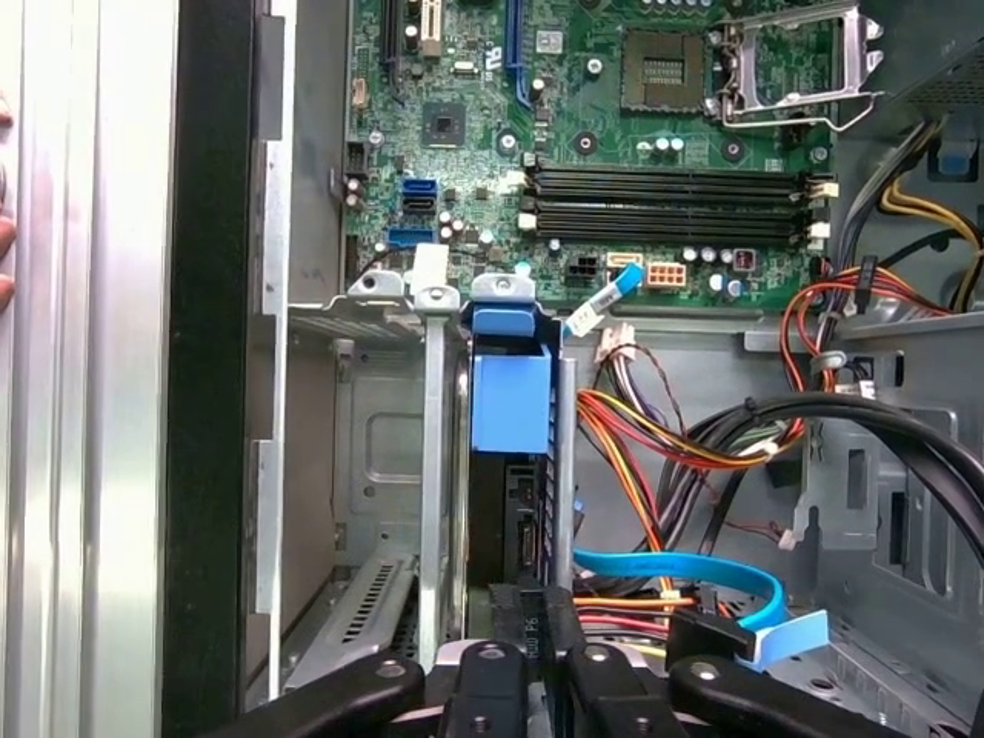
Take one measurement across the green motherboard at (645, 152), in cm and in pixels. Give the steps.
Actual size ≈ 24.1 cm
Edge pixels: (350, 146), (828, 156)
Apparent size = √((828 - 350)² + (156 - 146)²) = 478 px
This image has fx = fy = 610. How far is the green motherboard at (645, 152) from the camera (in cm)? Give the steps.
Depth = focal length × actual size / apparent size = 610 × 24.1 / 478 = 30.8 cm
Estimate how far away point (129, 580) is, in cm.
32.5
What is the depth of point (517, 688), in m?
0.097
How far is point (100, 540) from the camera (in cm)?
32.4
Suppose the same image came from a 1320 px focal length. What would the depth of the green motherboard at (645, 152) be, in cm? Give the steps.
Depth = focal length × actual size / apparent size = 1320 × 24.1 / 478 = 66.6 cm
